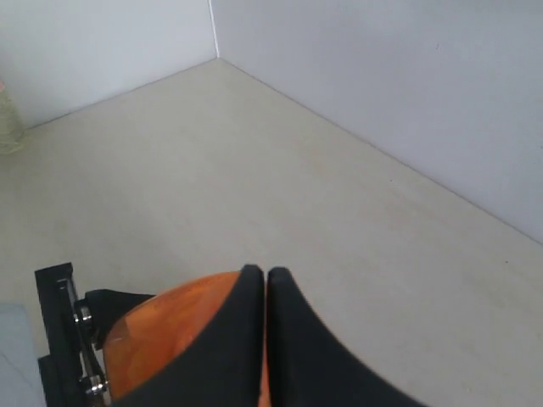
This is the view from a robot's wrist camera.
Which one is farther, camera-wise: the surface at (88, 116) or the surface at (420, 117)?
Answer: the surface at (88, 116)
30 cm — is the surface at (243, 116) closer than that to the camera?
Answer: no
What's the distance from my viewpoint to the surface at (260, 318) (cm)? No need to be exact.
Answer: about 9 cm
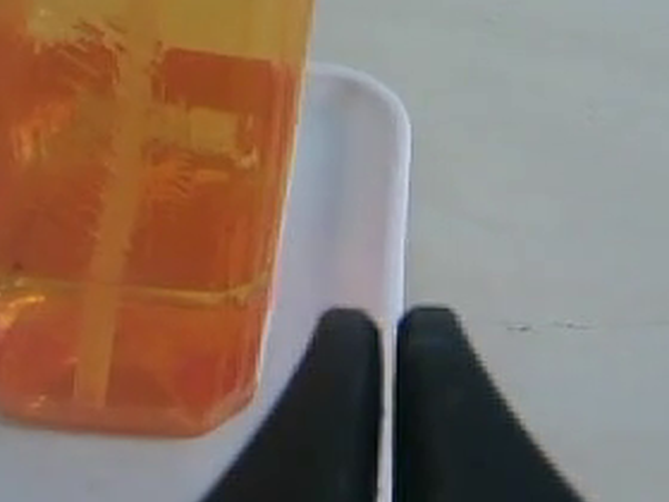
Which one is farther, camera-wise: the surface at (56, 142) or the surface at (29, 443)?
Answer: the surface at (29, 443)
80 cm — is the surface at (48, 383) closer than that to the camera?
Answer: yes
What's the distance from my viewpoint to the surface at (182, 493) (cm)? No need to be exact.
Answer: about 32 cm
